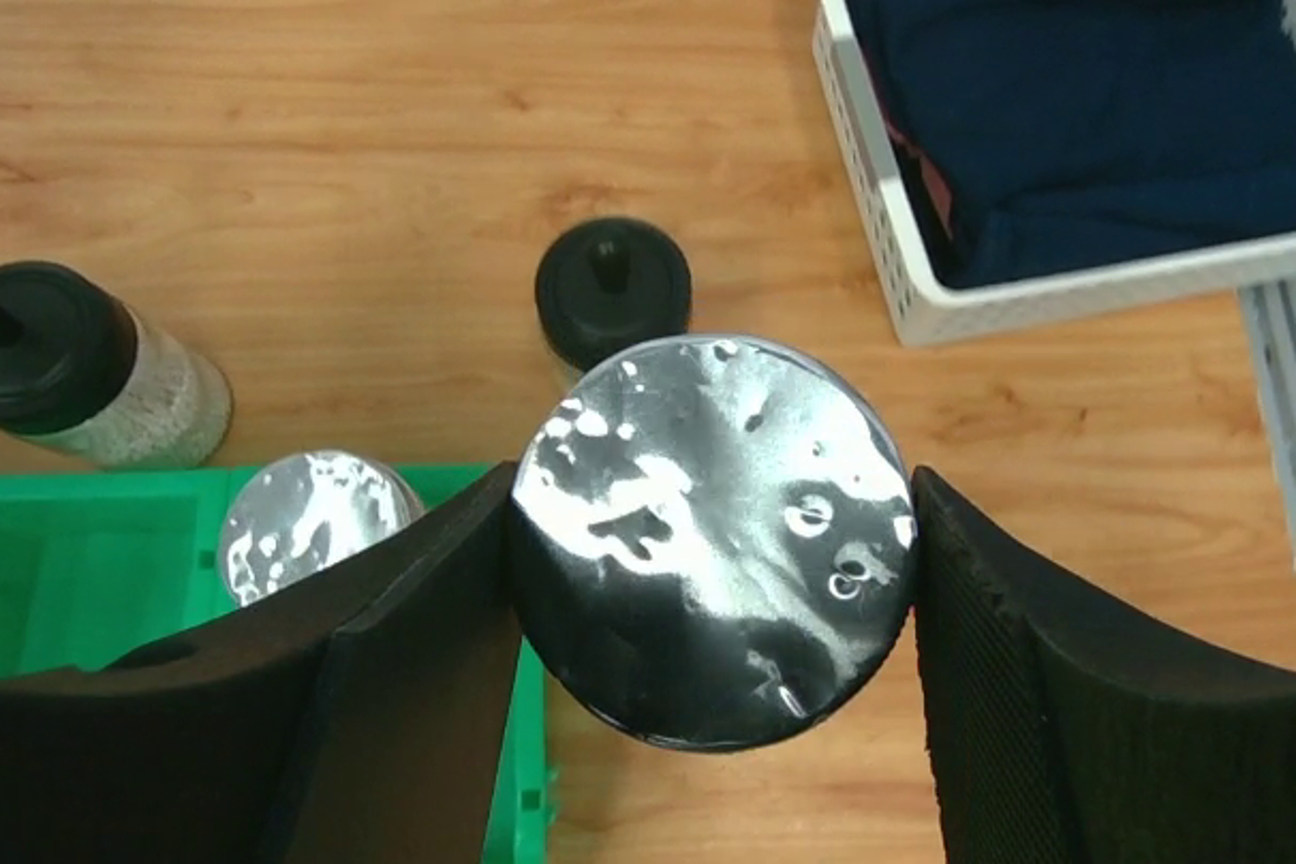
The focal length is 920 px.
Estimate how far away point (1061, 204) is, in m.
0.423
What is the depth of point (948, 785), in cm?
11.2
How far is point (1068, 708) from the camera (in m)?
0.066
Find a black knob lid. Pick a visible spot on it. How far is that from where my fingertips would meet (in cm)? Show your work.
Where the fingertips would meet: at (716, 487), depth ≈ 14.9 cm
Black knob lid: at (26, 356), depth ≈ 32.9 cm
Ahead = object depth - fingertip depth = 32.9 - 14.9 = 18.0 cm
Right of the fingertips ≈ -25.6 cm
Down from the fingertips ≈ -2.3 cm
Distance = √(ahead² + right² + down²) = √(18.0² + (-25.6)² + (-2.3)²) = 31.4 cm
